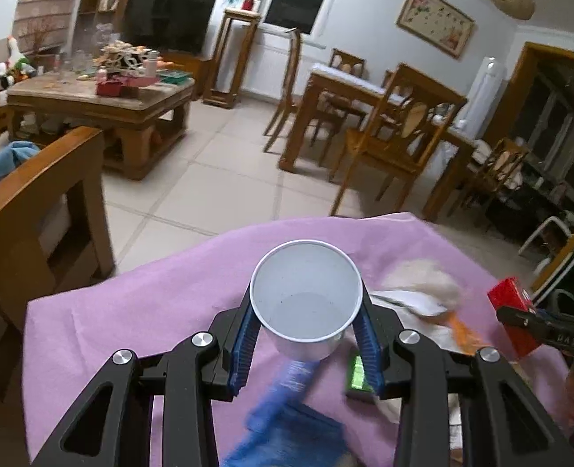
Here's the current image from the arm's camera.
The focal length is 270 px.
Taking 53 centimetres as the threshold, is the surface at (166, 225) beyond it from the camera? Yes
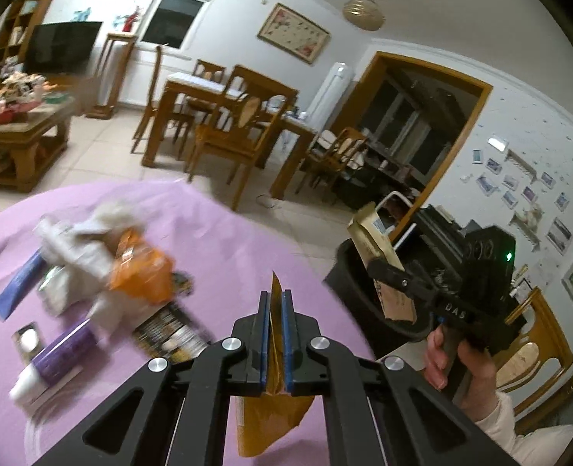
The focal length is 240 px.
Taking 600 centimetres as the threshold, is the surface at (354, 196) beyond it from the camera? No
